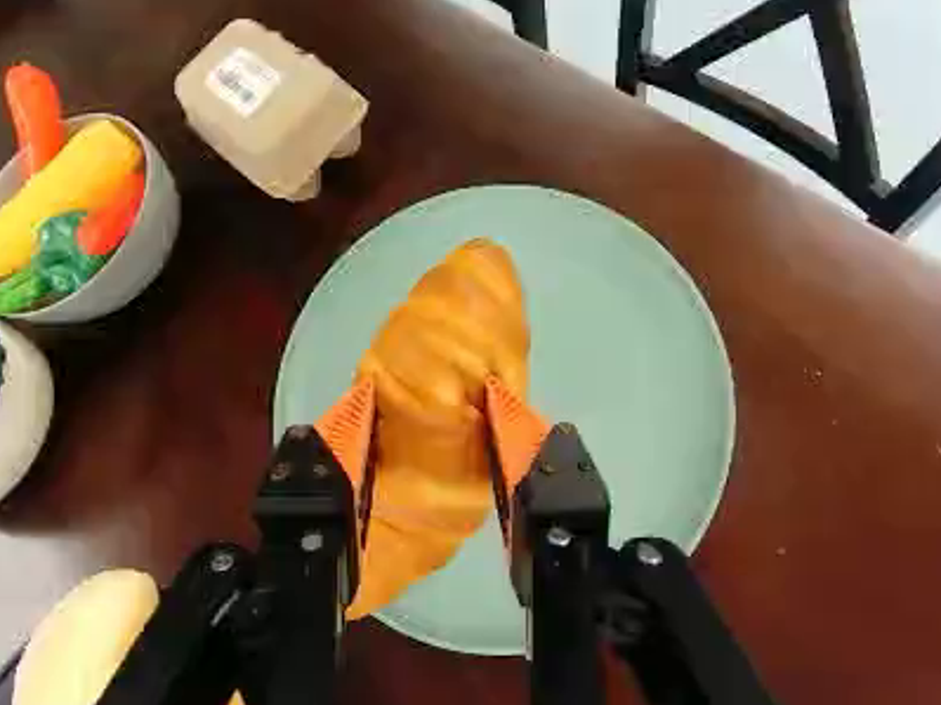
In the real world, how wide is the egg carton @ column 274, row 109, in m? 0.096 metres
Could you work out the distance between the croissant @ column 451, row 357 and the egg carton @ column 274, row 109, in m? 0.261 metres
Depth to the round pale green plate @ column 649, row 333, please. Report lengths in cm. 30.5 centimetres
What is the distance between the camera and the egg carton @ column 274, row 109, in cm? 37.5 centimetres
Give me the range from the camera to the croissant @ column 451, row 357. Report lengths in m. 0.189 metres
